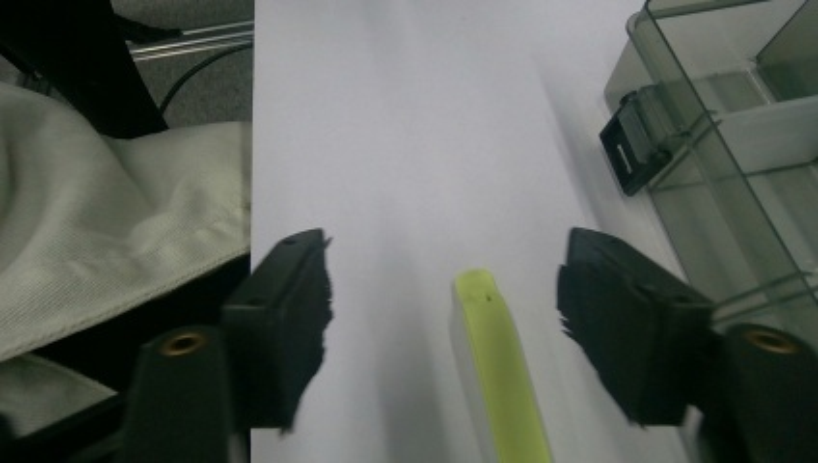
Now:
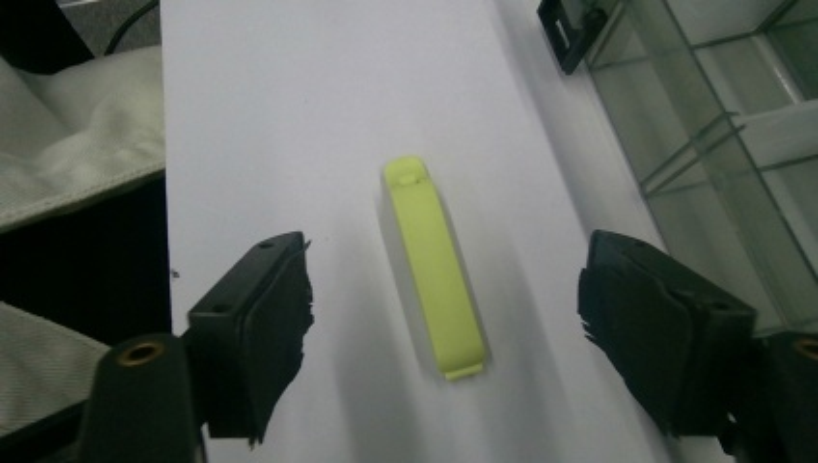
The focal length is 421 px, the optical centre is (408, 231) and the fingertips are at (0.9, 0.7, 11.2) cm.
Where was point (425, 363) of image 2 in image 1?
out of view
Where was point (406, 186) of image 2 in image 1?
[477, 300]
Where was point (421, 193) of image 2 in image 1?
[492, 310]
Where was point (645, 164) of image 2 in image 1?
[710, 292]
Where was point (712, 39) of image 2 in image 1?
[768, 168]
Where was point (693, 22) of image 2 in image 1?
[752, 158]
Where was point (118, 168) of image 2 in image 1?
[198, 250]
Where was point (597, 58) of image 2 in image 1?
[658, 186]
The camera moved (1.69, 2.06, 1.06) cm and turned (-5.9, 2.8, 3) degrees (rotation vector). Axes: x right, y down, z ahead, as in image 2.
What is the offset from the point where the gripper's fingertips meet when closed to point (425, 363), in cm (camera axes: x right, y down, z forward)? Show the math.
Same point in image 1: out of view, so can't triangulate
Depth by eye ≈ 12.0 cm
Right of the camera = (x - centre x) × depth / focal length = (425 - 408) × 12.0 / 421 = 0.5 cm
Down from the camera = (y - centre y) × depth / focal length = (363 - 231) × 12.0 / 421 = 3.8 cm
Offset = (right, down, depth) - fingertips = (0.5, 3.8, 12.0) - (0.9, 0.7, 11.2) = (-0.4, 3.1, 0.8) cm
Between the fingers? no
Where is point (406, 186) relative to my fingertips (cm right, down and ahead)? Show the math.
Same point in image 1: (477, 300)
Lens distortion: small
Without the rotation = (477, 300) rotated by (5.9, -2.8, -3) degrees = (458, 253)
Disparity in y = 253 - 186 = 67 px
Pixels from centre = 253 - 231 = 22 px
Depth = (focal length × move down - pixels from centre × move ahead) / disparity = (421 × 2.06 - 22 × 1.06) / 67 = (867.26 - 23.32) / 67 = 843.94 / 67 = 12.6 cm
Right of the camera = (x - centre x) × depth / focal length = (406 - 408) × 12.6 / 421 = -0.1 cm
Down from the camera = (y - centre y) × depth / focal length = (186 - 231) × 12.6 / 421 = -1.3 cm
Offset = (right, down, depth) - fingertips = (-0.1, -1.3, 12.6) - (0.9, 0.7, 11.2) = (-1.0, -2.0, 1.4) cm
Between the fingers? no
